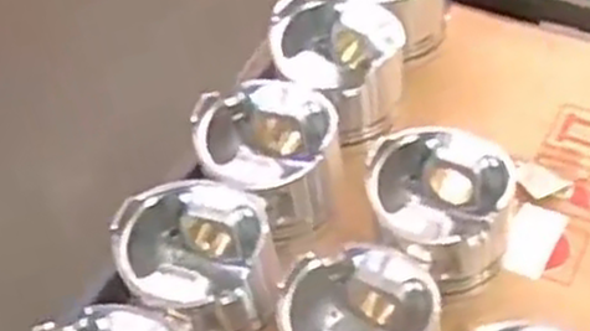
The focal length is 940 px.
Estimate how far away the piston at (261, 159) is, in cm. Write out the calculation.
Edges: (276, 79), (277, 240)
Physical span ≈ 13.4 cm
Span in pixels = √((277 − 276)² + (240 − 79)²) = 161 px
Depth = focal length × physical span ÷ span in pixels = 940 × 13.4 ÷ 161 = 78.2 cm
